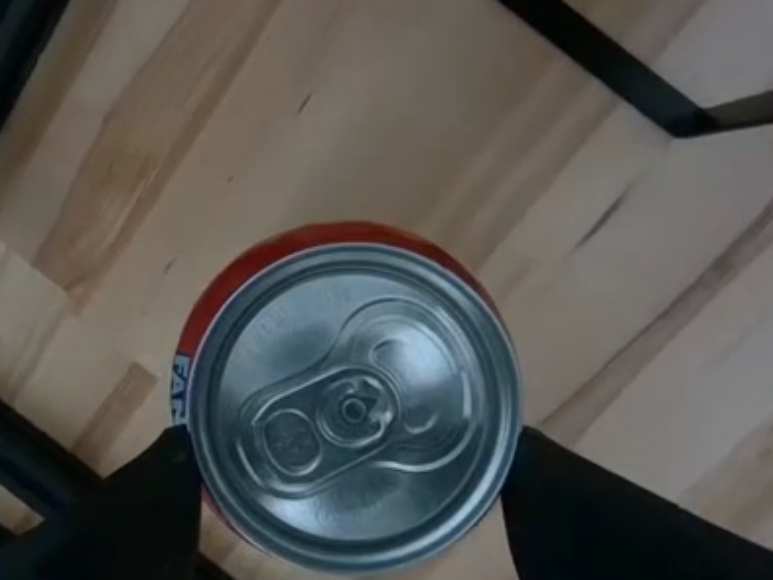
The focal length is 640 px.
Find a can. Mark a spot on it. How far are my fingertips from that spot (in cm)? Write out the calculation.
Where the fingertips would meet: pixel (353, 462), depth ≈ 11.0 cm
Can: pixel (350, 385), depth ≈ 10.4 cm
Forward = object depth − fingertip depth = 10.4 − 11.0 = -0.6 cm
Right of the fingertips ≈ -0.1 cm
Down from the fingertips ≈ -1.3 cm
Straight-line distance = √(forward² + right² + down²) = √((-0.6)² + (-0.1)² + (-1.3)²) = 1.4 cm
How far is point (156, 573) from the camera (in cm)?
7.8
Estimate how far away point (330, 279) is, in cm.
10.3
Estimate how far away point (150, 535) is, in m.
0.076
